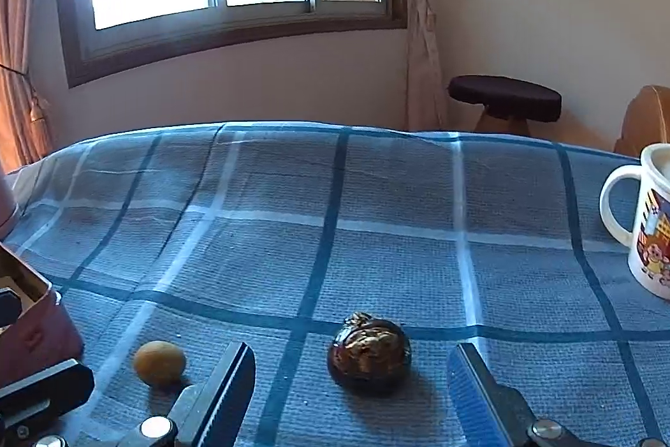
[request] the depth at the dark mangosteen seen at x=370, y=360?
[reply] 184 mm
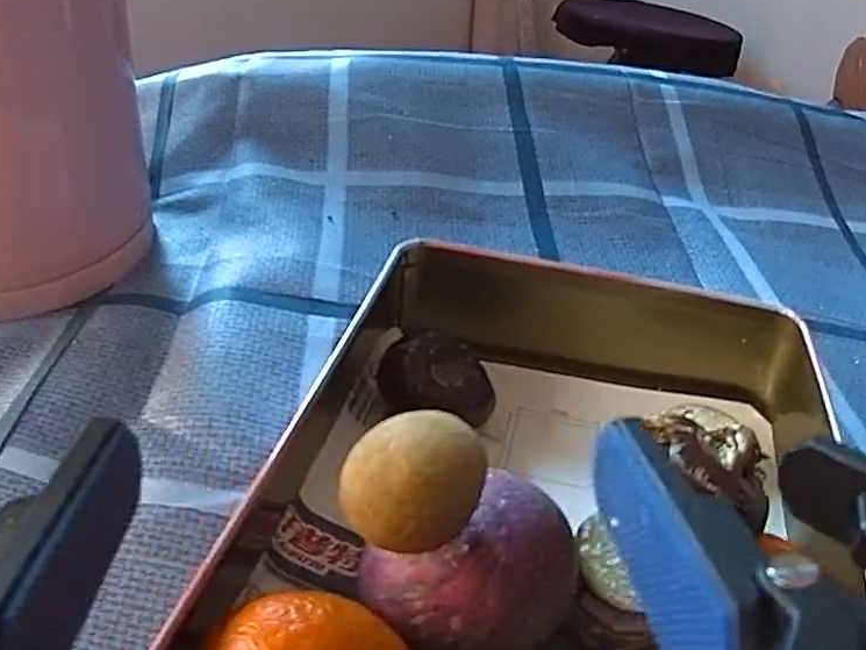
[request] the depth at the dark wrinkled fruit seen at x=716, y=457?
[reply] 173 mm
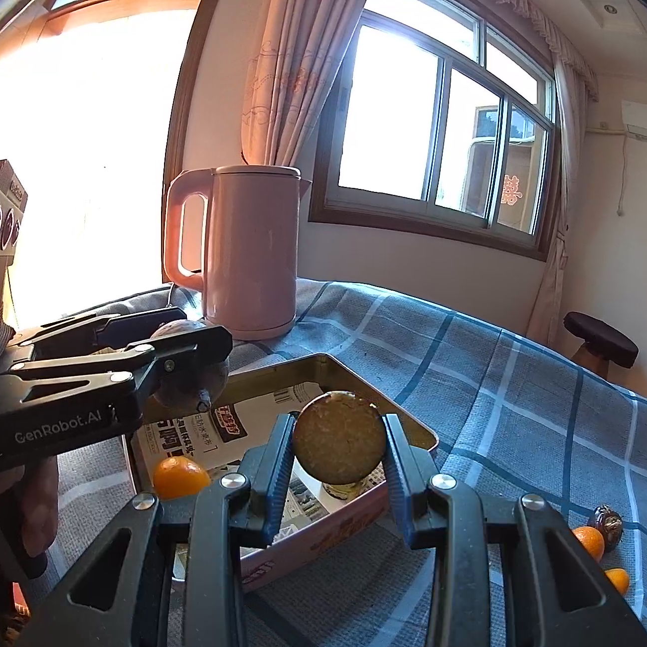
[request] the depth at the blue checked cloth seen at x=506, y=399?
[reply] 317 mm
